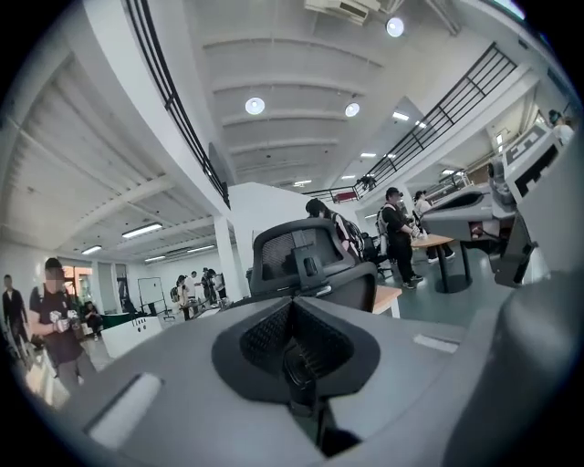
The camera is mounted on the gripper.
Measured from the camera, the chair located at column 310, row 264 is 0.3m away.
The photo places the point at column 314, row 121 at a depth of 4.9m.
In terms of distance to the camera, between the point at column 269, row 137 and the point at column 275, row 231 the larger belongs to the point at column 269, row 137.
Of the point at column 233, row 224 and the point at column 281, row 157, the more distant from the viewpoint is the point at column 281, row 157.
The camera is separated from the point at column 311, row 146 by 6.3m.
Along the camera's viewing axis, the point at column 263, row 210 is 3.8m out.
